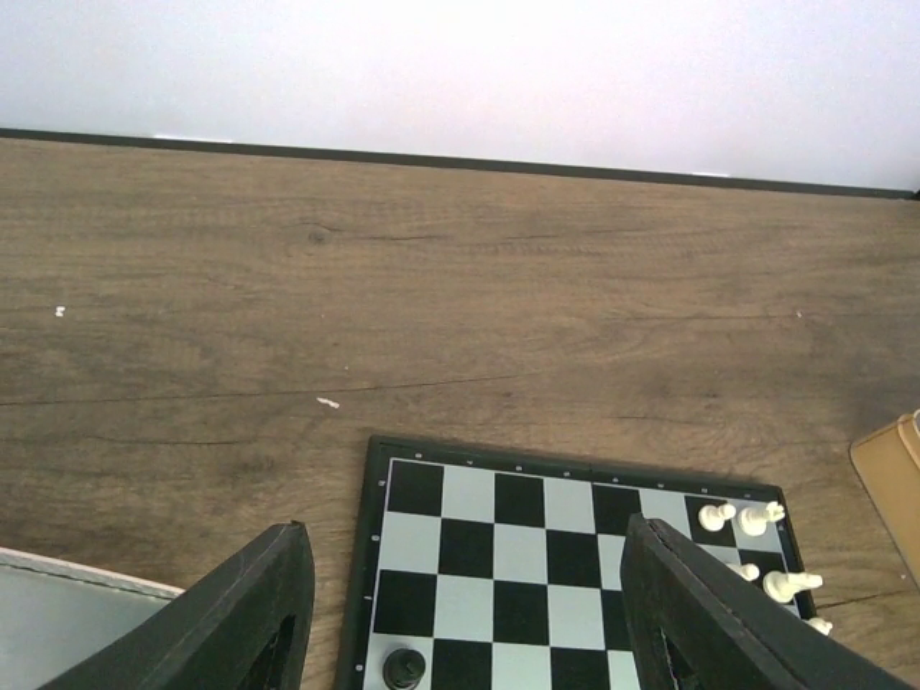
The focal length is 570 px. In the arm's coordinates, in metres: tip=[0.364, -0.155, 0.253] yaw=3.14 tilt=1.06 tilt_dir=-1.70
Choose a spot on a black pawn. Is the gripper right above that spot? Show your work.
Black pawn: pixel (404, 667)
Where the gripper would land: (369, 677)
Gap right in the image ~ 0.016 m
Gap up in the image ~ 0.004 m
Image right, in the arm's axes = (cos(yaw), sin(yaw)) = (cos(3.14), sin(3.14)) = (-1.000, 0.002)
Image up, in the arm's axes = (-sin(yaw), cos(yaw)) = (-0.002, -1.000)
Move = gap right * image right + gap up * image up = 0.016 * (-1.000, 0.002) + 0.004 * (-0.002, -1.000) = (-0.016, -0.004) m
Goal = tip + move = (0.364, -0.155) + (-0.016, -0.004) = (0.348, -0.159) m
Length of the move = sqrt((-0.016)**2 + (-0.004)**2) = 0.016 m
Lined up (within 0.02 m)? 0.016 < 0.02, so yes
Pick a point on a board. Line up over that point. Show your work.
Board: pixel (490, 549)
Where the gripper would land: (369, 677)
Gap right in the image ~ 0.063 m
Gap up in the image ~ 0.065 m
Image right, in the arm's axes = (cos(yaw), sin(yaw)) = (cos(3.14), sin(3.14)) = (-1.000, 0.002)
Image up, in the arm's axes = (-sin(yaw), cos(yaw)) = (-0.002, -1.000)
Move = gap right * image right + gap up * image up = 0.063 * (-1.000, 0.002) + 0.065 * (-0.002, -1.000) = (-0.063, -0.065) m
Goal = tip + move = (0.364, -0.155) + (-0.063, -0.065) = (0.301, -0.220) m
Length of the move = sqrt((-0.063)**2 + (-0.065)**2) = 0.091 m
Lined up before the move (within 0.02 m)? 0.091 >= 0.02, so no
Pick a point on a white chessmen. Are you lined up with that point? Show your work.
White chessmen: pixel (752, 518)
Where the gripper would land: (369, 677)
Gap right in the image ~ 0.235 m
Gap up in the image ~ 0.090 m
Image right, in the arm's axes = (cos(yaw), sin(yaw)) = (cos(3.14), sin(3.14)) = (-1.000, 0.002)
Image up, in the arm's axes = (-sin(yaw), cos(yaw)) = (-0.002, -1.000)
Move = gap right * image right + gap up * image up = 0.235 * (-1.000, 0.002) + 0.090 * (-0.002, -1.000) = (-0.235, -0.090) m
Goal = tip + move = (0.364, -0.155) + (-0.235, -0.090) = (0.129, -0.245) m
Length of the move = sqrt((-0.235)**2 + (-0.090)**2) = 0.252 m
Lined up (within 0.02 m)? 0.252 >= 0.02, so no
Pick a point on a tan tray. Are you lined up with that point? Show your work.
Tan tray: pixel (886, 456)
Where the gripper would land: (369, 677)
Gap right in the image ~ 0.360 m
Gap up in the image ~ 0.142 m
Image right, in the arm's axes = (cos(yaw), sin(yaw)) = (cos(3.14), sin(3.14)) = (-1.000, 0.002)
Image up, in the arm's axes = (-sin(yaw), cos(yaw)) = (-0.002, -1.000)
Move = gap right * image right + gap up * image up = 0.360 * (-1.000, 0.002) + 0.142 * (-0.002, -1.000) = (-0.360, -0.141) m
Goal = tip + move = (0.364, -0.155) + (-0.360, -0.141) = (0.004, -0.296) m
Length of the move = sqrt((-0.360)**2 + (-0.141)**2) = 0.387 m
Lined up (within 0.02 m)? 0.387 >= 0.02, so no
